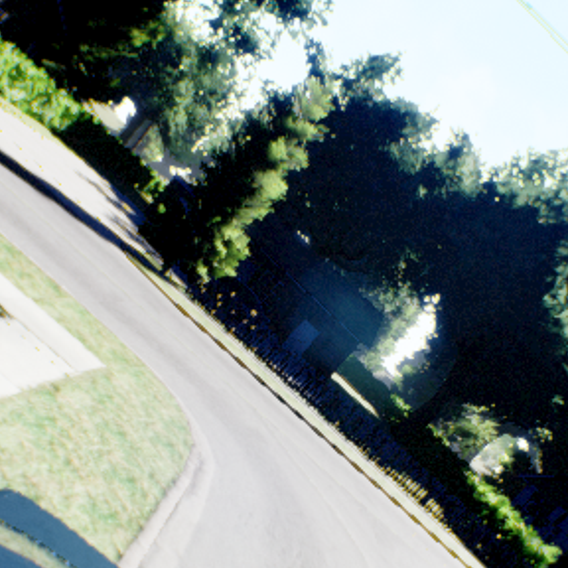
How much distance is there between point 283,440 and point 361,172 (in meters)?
47.2

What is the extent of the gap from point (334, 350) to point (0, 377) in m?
30.4

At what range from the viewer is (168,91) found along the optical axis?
271 feet

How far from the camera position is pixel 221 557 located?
706cm

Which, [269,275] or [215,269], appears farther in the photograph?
[269,275]

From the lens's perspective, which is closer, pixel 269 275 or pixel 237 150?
pixel 237 150

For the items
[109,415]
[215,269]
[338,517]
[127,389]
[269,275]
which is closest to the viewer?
[109,415]

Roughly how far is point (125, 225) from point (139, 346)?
17.6m

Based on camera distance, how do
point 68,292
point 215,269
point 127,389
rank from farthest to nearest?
point 215,269 → point 68,292 → point 127,389

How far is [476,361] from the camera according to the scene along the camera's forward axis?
45.0 meters

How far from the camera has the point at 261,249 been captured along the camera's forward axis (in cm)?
3542

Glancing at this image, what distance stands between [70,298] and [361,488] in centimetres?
1056

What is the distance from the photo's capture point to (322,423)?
74.1ft

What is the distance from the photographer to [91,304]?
12780mm

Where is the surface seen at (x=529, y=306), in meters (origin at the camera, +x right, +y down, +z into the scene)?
(15.61, 1.66, 40.13)

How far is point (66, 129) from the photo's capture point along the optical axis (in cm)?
4373

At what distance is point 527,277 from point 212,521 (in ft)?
125

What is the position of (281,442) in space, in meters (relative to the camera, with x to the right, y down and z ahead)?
(-0.07, 3.88, 14.80)

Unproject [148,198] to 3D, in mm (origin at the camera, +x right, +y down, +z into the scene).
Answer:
(-13863, -8215, 67950)

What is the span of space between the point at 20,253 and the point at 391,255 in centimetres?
4506

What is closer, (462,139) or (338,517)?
(338,517)

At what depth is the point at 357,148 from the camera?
59654 mm

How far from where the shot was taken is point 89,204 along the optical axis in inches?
1032
